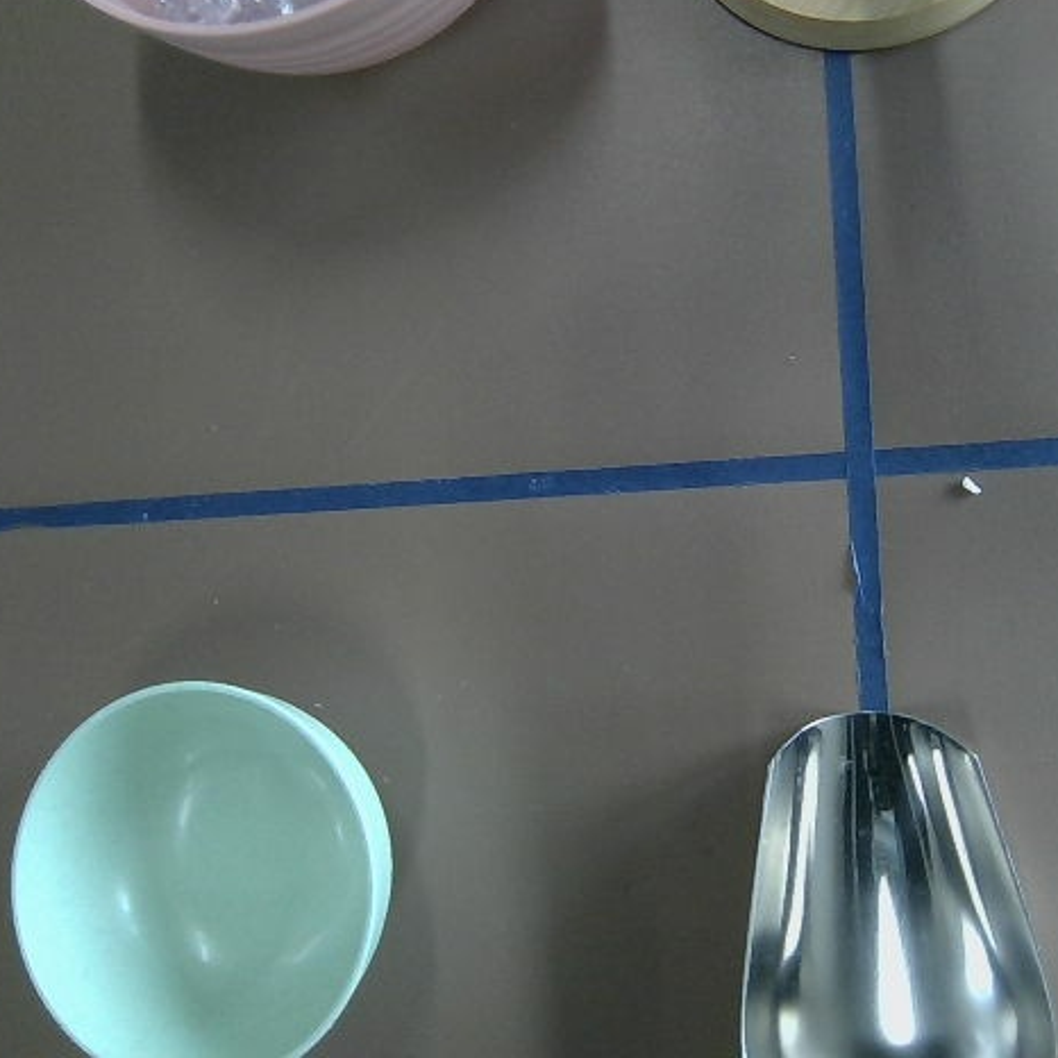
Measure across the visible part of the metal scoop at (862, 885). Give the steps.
Real size ≈ 8.6 cm
Endpoints: (754, 885), (1015, 885)
Size in pixels = 1015 - 754 = 261 px
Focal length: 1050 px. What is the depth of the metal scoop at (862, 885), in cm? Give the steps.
Distance from the camera = focal length * real size / size in pixels = 1050 * 8.6 / 261 = 34.6 cm
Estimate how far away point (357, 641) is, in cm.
41.1
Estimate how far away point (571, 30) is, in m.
0.42
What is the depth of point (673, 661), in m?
0.39
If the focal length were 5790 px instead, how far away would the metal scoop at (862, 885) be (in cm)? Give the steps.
Distance from the camera = focal length * real size / size in pixels = 5790 * 8.6 / 261 = 190.8 cm
